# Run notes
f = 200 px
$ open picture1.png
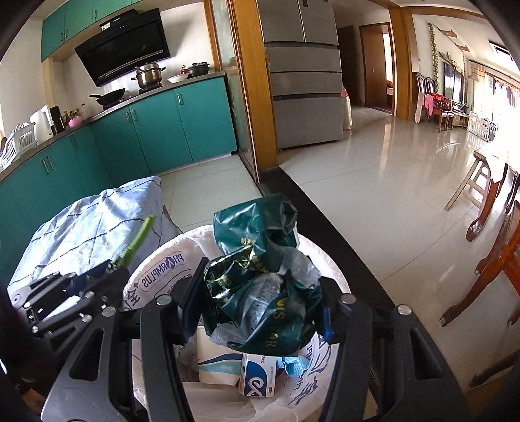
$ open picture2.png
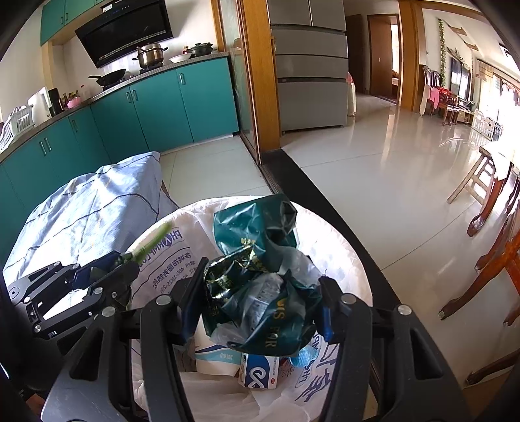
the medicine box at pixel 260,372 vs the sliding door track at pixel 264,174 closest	the medicine box
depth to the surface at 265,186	1.1 metres
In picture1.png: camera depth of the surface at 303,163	1.5 metres
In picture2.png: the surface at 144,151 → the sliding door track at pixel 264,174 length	1.2 metres
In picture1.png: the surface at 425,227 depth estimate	0.8 metres
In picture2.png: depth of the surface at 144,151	1.6 metres
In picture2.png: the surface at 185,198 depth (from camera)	1.1 metres
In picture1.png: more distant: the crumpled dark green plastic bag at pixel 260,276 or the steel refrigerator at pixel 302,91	the steel refrigerator
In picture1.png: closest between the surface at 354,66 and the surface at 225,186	the surface at 225,186
